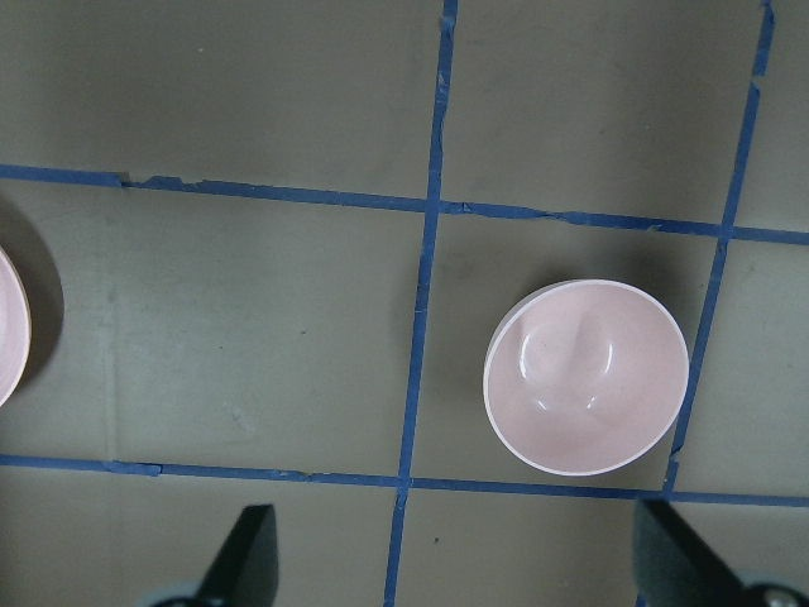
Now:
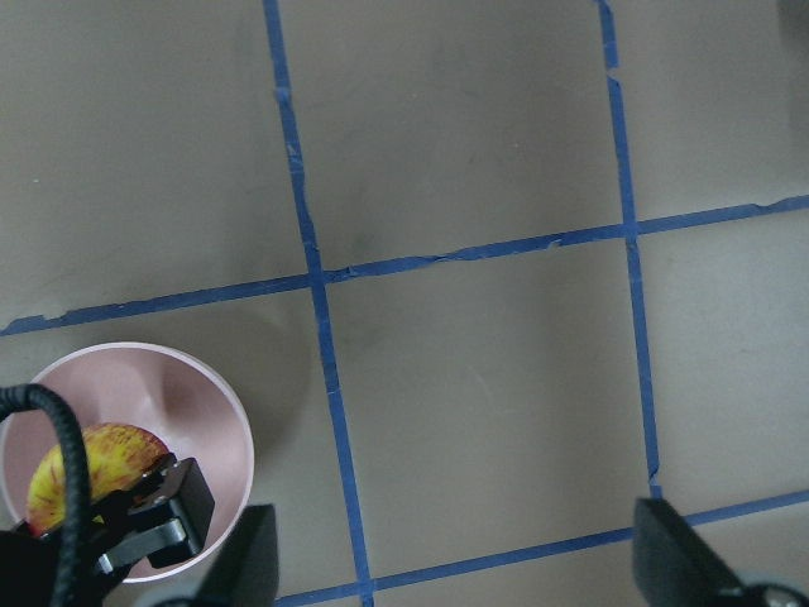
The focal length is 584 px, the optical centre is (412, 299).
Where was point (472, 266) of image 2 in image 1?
[574, 229]
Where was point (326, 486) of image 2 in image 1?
[392, 390]
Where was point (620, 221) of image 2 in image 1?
[718, 222]
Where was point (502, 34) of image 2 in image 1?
[667, 17]
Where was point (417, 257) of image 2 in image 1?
[528, 209]
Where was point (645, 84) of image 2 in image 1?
[783, 98]
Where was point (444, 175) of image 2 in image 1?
[574, 138]
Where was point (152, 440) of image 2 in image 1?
moved
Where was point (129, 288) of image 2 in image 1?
[263, 173]
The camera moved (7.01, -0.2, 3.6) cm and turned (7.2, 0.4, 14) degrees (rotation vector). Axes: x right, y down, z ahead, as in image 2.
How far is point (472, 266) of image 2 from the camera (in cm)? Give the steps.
In image 1: (574, 229)
Lens distortion: small
Without the rotation = (574, 229) rotated by (-7.2, -0.4, -14) degrees = (555, 266)
Disparity in x = 555 - 472 = 83 px
Pixels from centre = 555 - 412 = 143 px
Depth = (focal length * move right - pixels from centre * move ahead) / disparity = (584 * 7.01 - 143 * 3.6) / 83 = (4093.84 - 514.8) / 83 = 3579.04 / 83 = 43.1 cm
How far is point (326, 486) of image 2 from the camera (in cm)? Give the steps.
In image 1: (392, 390)
Lens distortion: small
Without the rotation = (392, 390) rotated by (-7.2, -0.4, -14) degrees = (420, 469)
Disparity in x = 420 - 326 = 94 px
Pixels from centre = 420 - 412 = 8 px
Depth = (focal length * move right - pixels from centre * move ahead) / disparity = (584 * 7.01 - 8 * 3.6) / 94 = (4093.84 - 28.8) / 94 = 4065.04 / 94 = 43.2 cm
